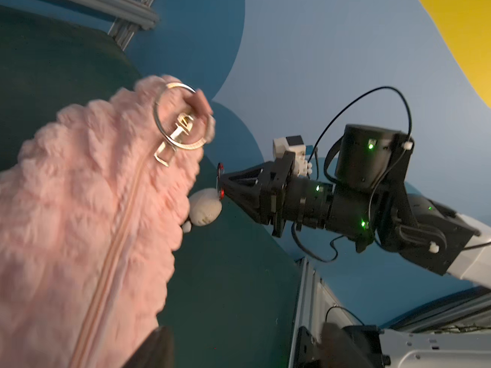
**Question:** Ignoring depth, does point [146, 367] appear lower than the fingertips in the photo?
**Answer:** Yes

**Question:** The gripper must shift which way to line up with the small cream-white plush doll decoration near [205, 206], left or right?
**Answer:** Left

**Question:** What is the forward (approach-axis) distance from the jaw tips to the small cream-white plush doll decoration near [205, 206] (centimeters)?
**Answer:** 23.4 centimeters

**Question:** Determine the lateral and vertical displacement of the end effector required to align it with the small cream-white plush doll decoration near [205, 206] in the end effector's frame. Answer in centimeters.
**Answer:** Left 5.7 centimeters and down 9.2 centimeters

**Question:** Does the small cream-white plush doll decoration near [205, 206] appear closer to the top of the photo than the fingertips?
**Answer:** Yes

